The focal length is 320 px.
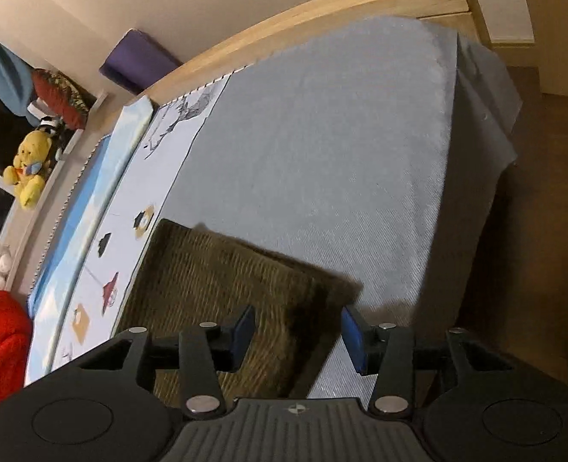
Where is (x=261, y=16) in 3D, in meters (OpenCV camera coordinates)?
(-0.078, -0.674, 0.847)

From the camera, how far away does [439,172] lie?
0.692 feet

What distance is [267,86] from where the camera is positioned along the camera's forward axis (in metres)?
0.412

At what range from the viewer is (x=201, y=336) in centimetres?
8.8

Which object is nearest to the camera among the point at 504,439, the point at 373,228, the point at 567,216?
the point at 504,439

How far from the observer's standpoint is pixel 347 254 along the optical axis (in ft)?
0.742

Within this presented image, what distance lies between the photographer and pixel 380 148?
9.73 inches

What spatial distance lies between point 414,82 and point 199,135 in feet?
1.146

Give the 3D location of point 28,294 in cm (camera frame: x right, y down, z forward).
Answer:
(-118.7, 28.5, 111.2)

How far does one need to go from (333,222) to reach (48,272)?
113.8 cm

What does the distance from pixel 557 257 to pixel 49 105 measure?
184.0 cm

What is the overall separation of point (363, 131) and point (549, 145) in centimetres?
58.5

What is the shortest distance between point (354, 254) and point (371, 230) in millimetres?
21

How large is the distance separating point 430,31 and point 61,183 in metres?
1.488

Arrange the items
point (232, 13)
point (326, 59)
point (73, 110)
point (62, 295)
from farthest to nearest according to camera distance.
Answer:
point (73, 110) → point (232, 13) → point (62, 295) → point (326, 59)

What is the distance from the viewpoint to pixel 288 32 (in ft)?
1.272

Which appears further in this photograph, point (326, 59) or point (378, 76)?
point (326, 59)

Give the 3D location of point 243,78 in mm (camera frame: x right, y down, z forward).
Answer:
(-68, -248, 480)

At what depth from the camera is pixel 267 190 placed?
31.4cm

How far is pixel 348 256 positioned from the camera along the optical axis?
22.5 cm

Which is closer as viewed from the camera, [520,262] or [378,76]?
[378,76]

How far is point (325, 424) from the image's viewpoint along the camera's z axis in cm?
5.2

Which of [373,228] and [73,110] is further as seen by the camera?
[73,110]
